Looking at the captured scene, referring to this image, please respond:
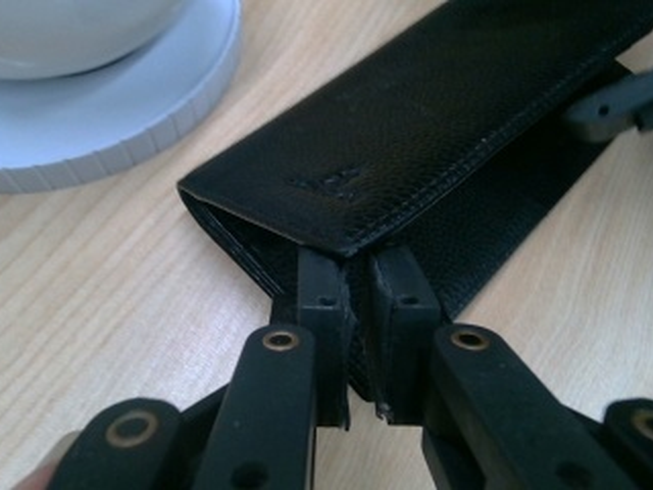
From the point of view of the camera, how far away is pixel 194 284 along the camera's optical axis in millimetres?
151

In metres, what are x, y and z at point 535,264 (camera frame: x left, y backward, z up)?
(-0.079, -0.172, -0.007)

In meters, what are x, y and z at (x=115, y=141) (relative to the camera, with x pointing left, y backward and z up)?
(0.076, -0.155, 0.037)

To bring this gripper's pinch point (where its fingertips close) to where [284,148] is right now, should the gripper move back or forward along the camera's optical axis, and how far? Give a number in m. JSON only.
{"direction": "forward", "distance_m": 0.019}

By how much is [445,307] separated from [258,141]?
80 millimetres

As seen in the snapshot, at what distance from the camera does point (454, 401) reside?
0.065 metres

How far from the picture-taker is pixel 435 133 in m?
0.120

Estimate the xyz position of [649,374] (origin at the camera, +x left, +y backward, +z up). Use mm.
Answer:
(-113, -160, -46)

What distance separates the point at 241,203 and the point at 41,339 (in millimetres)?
85

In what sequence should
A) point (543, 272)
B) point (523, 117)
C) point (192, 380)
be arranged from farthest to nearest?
1. point (543, 272)
2. point (192, 380)
3. point (523, 117)

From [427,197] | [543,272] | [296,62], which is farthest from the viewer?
[296,62]

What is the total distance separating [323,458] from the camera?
13.4 cm

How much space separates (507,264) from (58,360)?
0.159m

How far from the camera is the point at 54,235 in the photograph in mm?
151

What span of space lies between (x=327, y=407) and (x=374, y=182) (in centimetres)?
5.2

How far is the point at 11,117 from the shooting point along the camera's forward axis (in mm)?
155

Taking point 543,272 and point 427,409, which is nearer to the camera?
point 427,409

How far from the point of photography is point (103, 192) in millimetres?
160

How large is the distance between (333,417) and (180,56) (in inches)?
6.12

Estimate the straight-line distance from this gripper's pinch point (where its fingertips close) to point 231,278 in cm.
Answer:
5.5

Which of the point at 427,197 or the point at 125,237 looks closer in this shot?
the point at 427,197

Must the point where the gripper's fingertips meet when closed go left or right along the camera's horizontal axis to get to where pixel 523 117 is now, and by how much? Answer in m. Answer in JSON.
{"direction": "right", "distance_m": 0.048}

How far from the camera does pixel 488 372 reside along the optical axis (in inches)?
2.56

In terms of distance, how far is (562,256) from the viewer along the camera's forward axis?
0.175 m

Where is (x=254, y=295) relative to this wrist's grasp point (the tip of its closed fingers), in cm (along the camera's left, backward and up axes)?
(2.9, -3.8, -1.0)

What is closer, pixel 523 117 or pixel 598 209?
pixel 523 117

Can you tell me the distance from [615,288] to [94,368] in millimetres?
187
